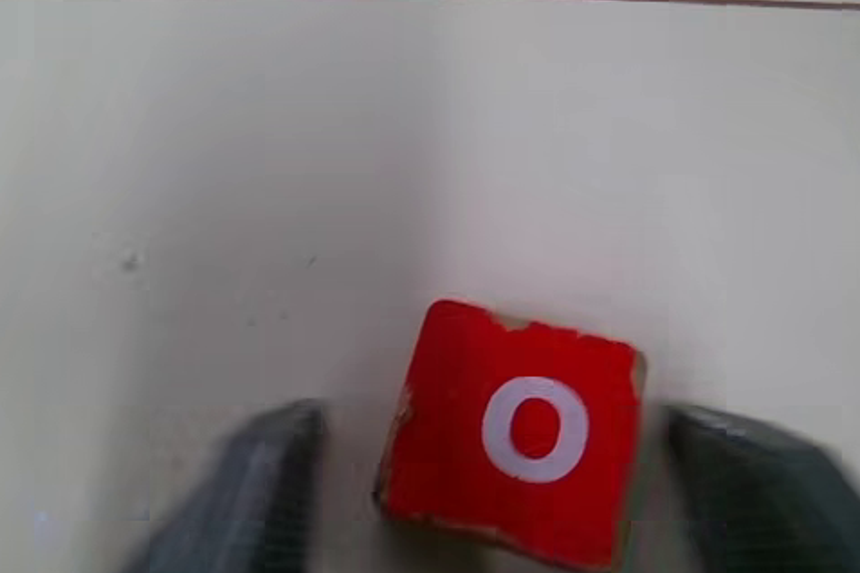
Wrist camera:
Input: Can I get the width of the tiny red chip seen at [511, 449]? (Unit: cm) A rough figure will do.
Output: roughly 3 centimetres
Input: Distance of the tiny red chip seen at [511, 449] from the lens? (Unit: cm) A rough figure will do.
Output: roughly 9 centimetres
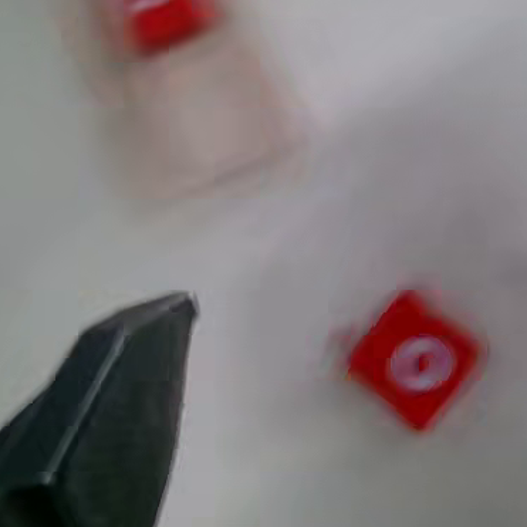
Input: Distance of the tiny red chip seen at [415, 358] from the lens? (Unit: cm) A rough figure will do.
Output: roughly 15 centimetres
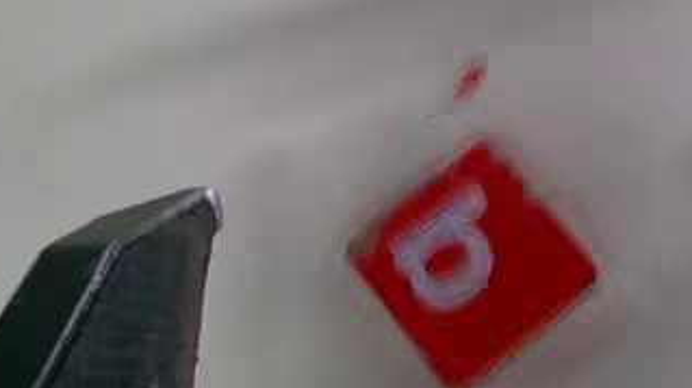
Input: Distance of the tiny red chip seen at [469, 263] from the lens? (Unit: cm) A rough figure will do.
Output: roughly 13 centimetres
